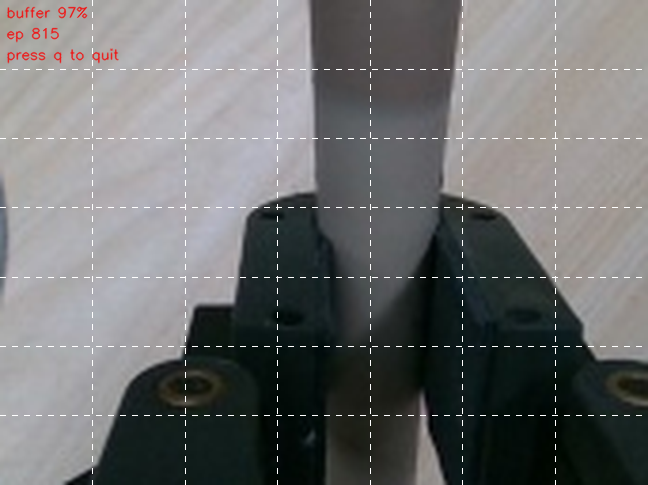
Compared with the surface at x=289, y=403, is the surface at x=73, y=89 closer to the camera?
No
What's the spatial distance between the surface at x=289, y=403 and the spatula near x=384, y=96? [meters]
0.03
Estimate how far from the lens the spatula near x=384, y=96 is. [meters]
0.08
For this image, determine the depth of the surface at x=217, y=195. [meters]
0.23
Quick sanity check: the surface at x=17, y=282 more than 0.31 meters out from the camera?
No
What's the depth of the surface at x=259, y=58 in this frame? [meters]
0.24
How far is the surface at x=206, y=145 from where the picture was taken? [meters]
0.23
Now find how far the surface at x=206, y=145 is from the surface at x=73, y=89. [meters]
0.04
